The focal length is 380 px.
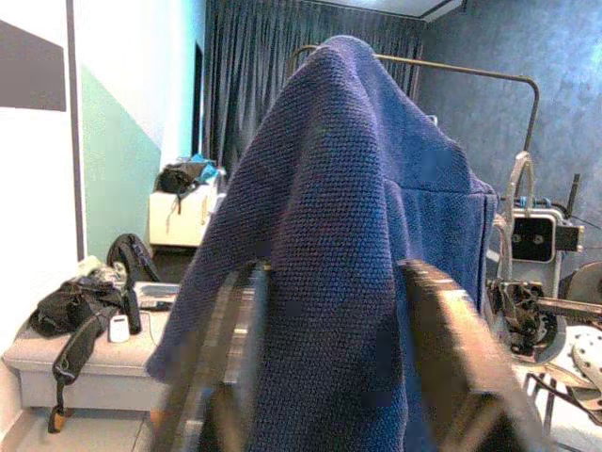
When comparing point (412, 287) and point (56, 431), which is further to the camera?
point (56, 431)

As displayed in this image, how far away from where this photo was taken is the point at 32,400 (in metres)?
1.02

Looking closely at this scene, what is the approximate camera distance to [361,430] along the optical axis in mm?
91

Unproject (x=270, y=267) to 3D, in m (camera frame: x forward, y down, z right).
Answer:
(0.096, 0.011, -0.008)

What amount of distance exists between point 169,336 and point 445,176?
128 mm

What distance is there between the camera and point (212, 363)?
66 mm

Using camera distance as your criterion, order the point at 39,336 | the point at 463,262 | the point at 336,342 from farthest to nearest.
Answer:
the point at 39,336, the point at 463,262, the point at 336,342

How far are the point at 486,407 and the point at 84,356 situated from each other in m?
1.17

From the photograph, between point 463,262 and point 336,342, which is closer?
point 336,342

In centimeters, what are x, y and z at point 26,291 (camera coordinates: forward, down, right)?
(106.8, 19.0, -78.3)

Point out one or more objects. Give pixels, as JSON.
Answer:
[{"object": "rail", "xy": [469, 70]}]

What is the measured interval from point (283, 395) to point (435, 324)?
4.1 cm

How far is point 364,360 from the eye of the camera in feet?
0.30

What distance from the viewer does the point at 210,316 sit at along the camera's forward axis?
7.6 cm

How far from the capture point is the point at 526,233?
35.7 centimetres

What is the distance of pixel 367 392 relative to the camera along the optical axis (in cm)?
9.1

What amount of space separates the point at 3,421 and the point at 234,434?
1289mm

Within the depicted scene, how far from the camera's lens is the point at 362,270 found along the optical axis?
9.1cm
